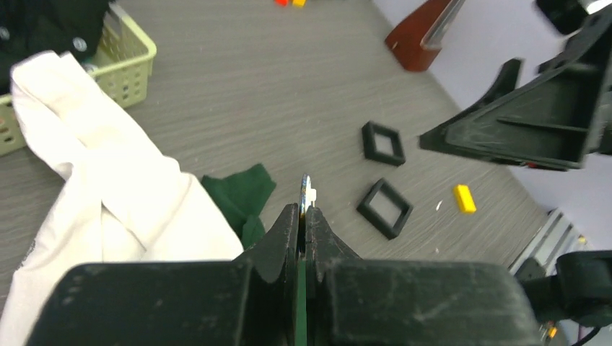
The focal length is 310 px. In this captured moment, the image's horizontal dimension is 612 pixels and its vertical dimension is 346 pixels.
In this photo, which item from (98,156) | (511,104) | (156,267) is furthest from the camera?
(98,156)

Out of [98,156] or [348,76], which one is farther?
[348,76]

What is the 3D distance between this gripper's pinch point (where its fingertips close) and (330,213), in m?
0.296

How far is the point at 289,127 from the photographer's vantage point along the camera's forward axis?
1.608ft

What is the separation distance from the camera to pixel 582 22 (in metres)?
0.246

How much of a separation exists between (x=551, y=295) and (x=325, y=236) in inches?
20.40

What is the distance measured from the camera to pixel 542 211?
67.1 centimetres

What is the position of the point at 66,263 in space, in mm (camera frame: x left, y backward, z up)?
(222, -286, -83)

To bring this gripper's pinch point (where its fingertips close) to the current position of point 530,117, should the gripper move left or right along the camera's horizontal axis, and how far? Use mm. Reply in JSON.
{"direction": "right", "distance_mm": 153}

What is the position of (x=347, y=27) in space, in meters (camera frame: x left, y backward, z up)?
(-0.096, -0.715, 0.336)

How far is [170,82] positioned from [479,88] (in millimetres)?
658

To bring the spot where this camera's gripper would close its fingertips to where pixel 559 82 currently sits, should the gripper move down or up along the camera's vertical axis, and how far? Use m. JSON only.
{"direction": "up", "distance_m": 0.078}

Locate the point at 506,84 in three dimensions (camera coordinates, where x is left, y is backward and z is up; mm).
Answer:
(-183, -282, 81)

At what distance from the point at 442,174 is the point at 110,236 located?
53.6cm

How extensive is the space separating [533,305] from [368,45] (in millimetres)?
587

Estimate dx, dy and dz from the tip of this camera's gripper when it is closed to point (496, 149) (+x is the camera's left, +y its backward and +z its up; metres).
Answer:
(-0.133, -0.062, 0.035)

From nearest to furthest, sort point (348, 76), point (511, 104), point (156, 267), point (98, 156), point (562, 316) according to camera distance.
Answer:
point (156, 267) → point (511, 104) → point (98, 156) → point (562, 316) → point (348, 76)

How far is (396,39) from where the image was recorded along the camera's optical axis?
72.3 cm

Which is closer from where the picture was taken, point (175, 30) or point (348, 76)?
point (175, 30)

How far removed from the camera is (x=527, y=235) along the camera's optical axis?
0.607m

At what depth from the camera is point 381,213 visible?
475 millimetres

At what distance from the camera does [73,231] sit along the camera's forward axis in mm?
291

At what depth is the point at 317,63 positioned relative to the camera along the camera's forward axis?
599 mm

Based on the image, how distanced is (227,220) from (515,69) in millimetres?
325

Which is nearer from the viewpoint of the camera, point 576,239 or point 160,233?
point 160,233

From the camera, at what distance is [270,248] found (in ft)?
0.295

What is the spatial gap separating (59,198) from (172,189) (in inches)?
3.81
